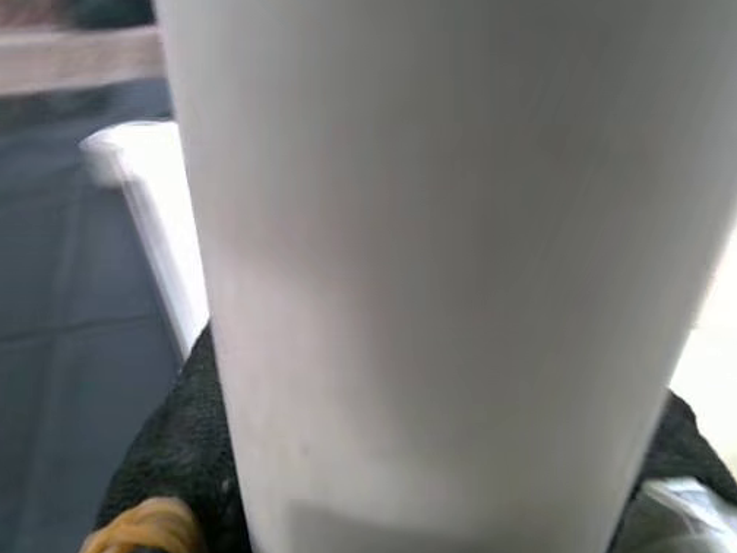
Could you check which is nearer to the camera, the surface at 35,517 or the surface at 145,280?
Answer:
the surface at 35,517
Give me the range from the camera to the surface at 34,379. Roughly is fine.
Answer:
11 inches
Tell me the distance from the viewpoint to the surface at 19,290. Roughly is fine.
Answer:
13 inches
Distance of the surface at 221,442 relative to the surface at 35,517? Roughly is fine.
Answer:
8 inches
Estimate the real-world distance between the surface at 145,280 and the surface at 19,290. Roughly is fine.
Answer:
3 inches
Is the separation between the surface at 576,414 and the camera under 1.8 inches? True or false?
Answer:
false
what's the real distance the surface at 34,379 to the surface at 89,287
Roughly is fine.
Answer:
3 inches
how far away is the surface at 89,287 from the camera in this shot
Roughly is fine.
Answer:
14 inches
